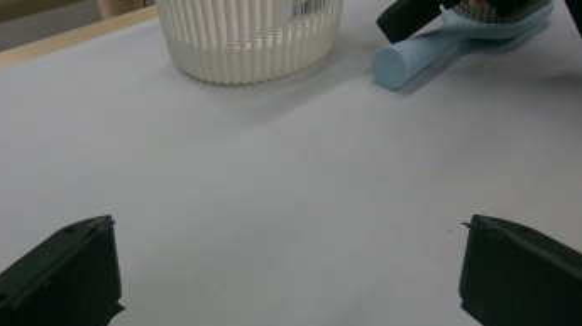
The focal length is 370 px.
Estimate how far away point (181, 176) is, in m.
0.224
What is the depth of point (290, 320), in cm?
16.0
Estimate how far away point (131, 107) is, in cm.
27.7
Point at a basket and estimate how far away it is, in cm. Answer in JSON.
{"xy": [239, 41], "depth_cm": 26.0}
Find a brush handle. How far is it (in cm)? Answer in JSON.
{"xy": [403, 58], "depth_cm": 26.4}
